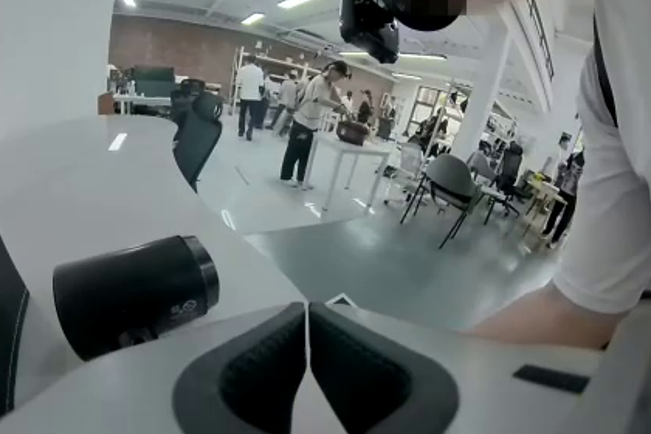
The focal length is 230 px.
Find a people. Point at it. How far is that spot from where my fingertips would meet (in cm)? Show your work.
Where the fingertips would meet: pixel (314, 298), depth ~ 11.0 cm
People: pixel (320, 98), depth ~ 247.0 cm
Forward = object depth - fingertip depth = 247.0 - 11.0 = 236.0 cm
Right of the fingertips ~ 23.4 cm
Down from the fingertips ~ -108.2 cm
Straight-line distance = sqrt(forward**2 + right**2 + down**2) = sqrt(236.0**2 + 23.4**2 + (-108.2)**2) = 260.7 cm
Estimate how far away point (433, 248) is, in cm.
204.8
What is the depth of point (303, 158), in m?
2.871
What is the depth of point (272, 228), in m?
2.128
